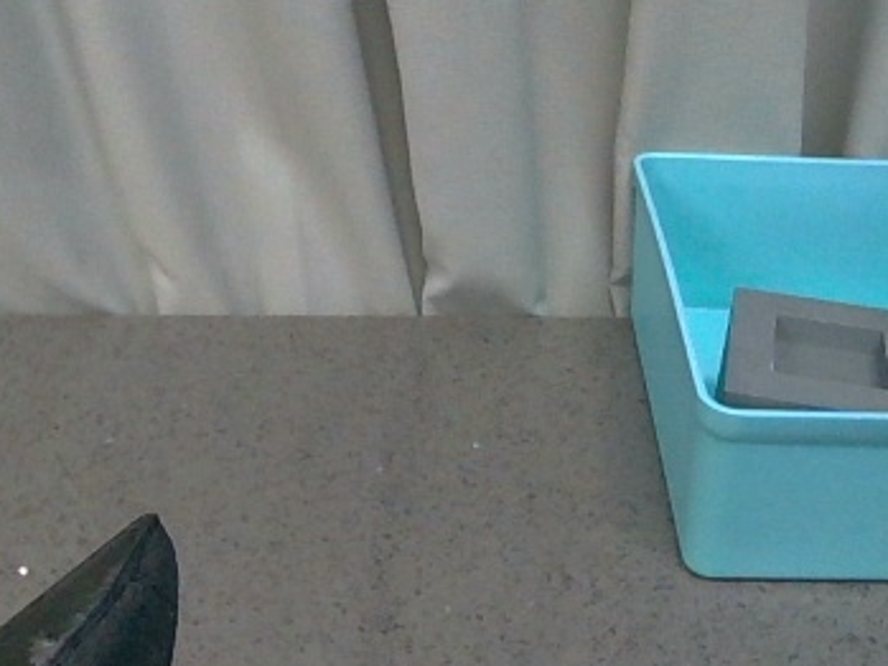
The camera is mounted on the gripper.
gripper advance to level with the square-recessed cube at (802, 352) (centimeters) = 33.0
the square-recessed cube at (802, 352) sideways distance from gripper (centimeters) = 13.5 to the right
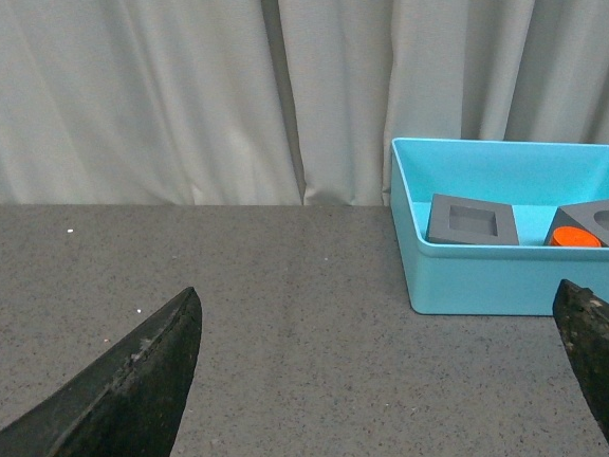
gripper advance to level with the square-recessed cube at (458, 219) (centimeters) = 33.1
the box at (458, 287) sideways distance from gripper (centimeters) = 11.6 to the right
